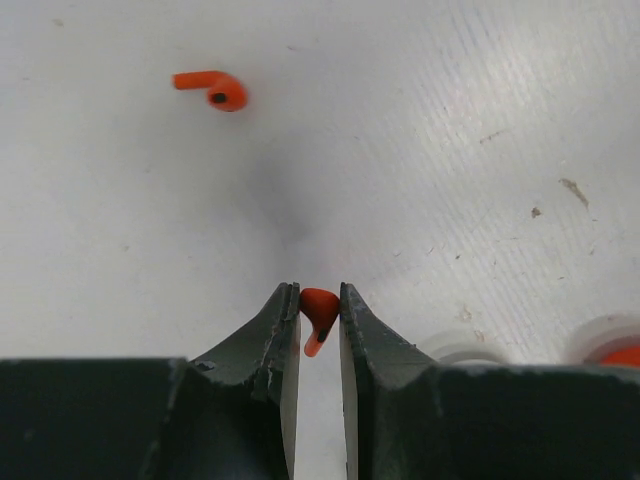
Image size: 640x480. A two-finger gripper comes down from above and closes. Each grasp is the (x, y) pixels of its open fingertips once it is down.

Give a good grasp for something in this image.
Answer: [[218, 49], [224, 137]]

